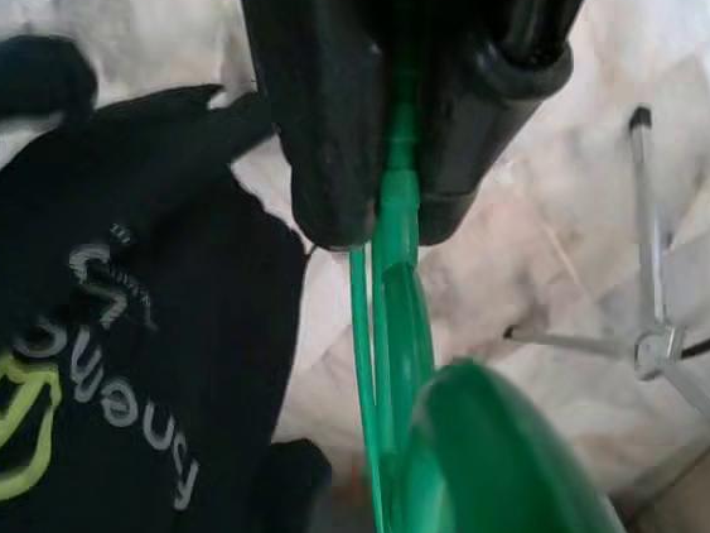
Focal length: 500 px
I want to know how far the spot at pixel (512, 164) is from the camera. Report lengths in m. Somewhere near 0.827 m.
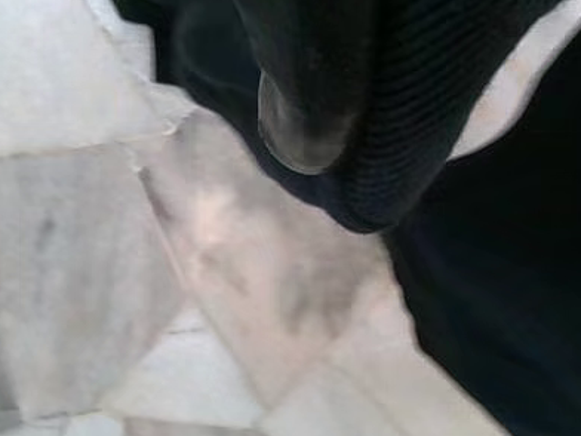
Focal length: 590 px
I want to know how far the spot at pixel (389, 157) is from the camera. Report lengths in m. Somewhere near 0.071 m.
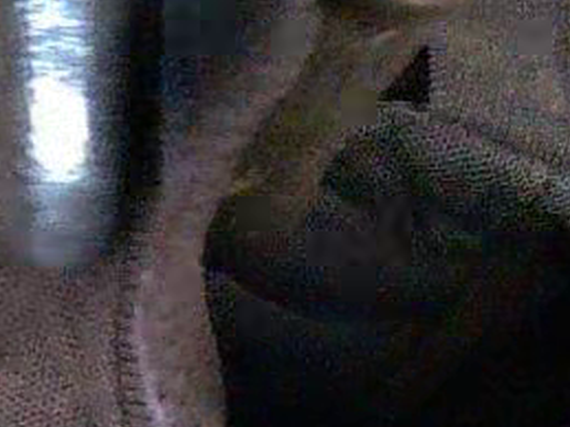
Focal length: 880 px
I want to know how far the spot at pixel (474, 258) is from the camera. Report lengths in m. Somewhere near 0.096 m.
